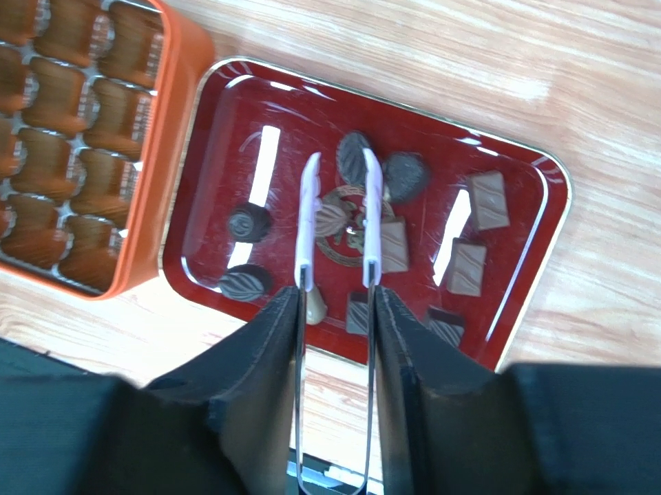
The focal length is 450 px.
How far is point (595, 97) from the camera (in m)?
0.27
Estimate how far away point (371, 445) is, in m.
0.33
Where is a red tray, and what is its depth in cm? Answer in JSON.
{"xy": [520, 268], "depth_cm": 28.5}
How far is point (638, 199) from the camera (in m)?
0.27
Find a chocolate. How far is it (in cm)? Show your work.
Pixel: (466, 267)
Edge pixels: (460, 294), (469, 243)
Size in the image = √((469 − 460)² + (294 − 243)²) = 52 px
Real size ≈ 3.3 cm
Depth = focal length × real size / size in the image = 450 × 3.3 / 52 = 28.6 cm
